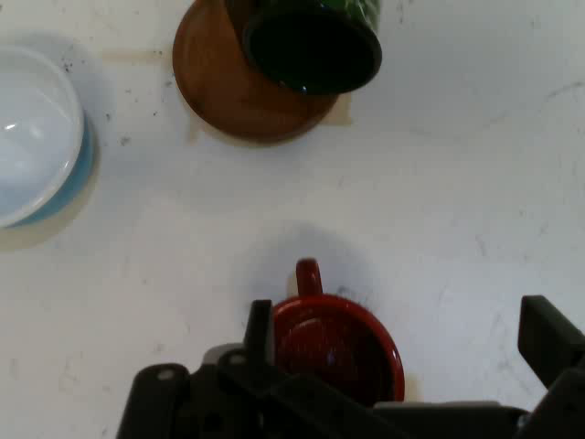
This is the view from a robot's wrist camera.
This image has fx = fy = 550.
Estimate the camera's range to the green mug located at <311, 40>. A rough figure will do. Use a full sentence.

The estimated depth of the green mug located at <311, 40> from the camera is 38 centimeters.

Camera distance of the red mug located at <334, 347>? A rough figure will do. Use a full sentence.

Measured from the camera, the red mug located at <334, 347> is 39 centimeters away.

is the surface at <109, 331> nearer to camera compared to the surface at <276, 32>
Return a boolean.

False

